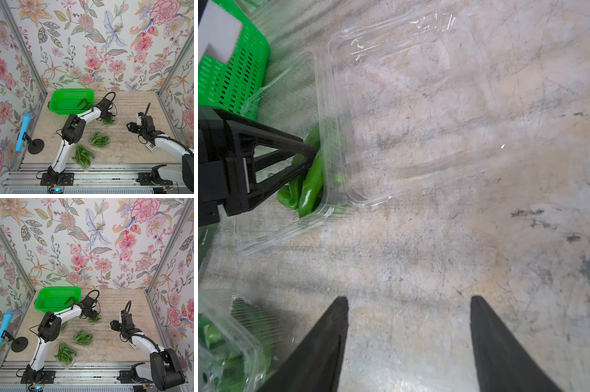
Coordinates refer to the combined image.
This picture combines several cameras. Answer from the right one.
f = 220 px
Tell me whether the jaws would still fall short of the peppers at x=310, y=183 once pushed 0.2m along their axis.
nope
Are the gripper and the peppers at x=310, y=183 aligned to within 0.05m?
nope
